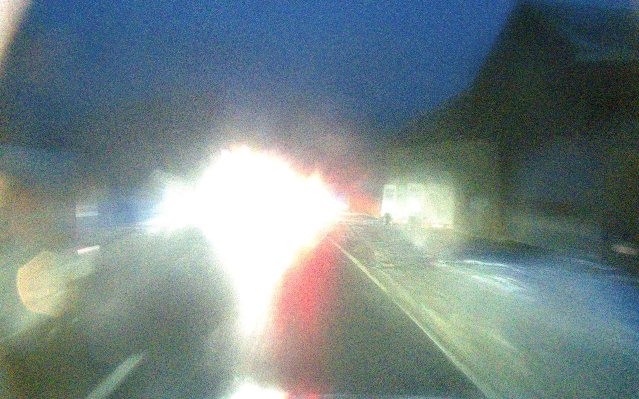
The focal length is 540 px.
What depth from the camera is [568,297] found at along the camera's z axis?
7457 millimetres

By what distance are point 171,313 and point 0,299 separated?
2.83 meters

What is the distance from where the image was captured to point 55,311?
16.9 ft

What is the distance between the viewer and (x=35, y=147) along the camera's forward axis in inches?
202

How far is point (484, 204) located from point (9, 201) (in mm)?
21955

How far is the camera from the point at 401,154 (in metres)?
36.8

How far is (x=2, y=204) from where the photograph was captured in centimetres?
434

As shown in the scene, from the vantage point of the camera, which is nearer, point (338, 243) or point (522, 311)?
point (522, 311)

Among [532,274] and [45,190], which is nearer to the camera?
[45,190]

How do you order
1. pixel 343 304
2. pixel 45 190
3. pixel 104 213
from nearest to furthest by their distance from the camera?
1. pixel 45 190
2. pixel 104 213
3. pixel 343 304

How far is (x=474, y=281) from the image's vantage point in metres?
9.24

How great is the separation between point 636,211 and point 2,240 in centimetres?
1194

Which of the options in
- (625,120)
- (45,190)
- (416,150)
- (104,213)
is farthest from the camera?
(416,150)

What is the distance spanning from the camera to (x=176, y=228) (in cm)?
2358

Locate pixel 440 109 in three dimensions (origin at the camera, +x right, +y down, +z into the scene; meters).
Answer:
(6.07, -4.31, 28.12)

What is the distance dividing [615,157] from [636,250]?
519 cm

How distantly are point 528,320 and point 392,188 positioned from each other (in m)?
25.4

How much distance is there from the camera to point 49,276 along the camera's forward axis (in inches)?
202

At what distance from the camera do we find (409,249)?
52.1 feet

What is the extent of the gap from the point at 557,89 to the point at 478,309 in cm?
1430

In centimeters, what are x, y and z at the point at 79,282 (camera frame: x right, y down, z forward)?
(-270, 91, 591)

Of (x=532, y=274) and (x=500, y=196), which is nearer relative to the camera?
(x=532, y=274)

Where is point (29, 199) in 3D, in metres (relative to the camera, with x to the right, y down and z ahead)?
(-2.65, 0.02, 4.83)
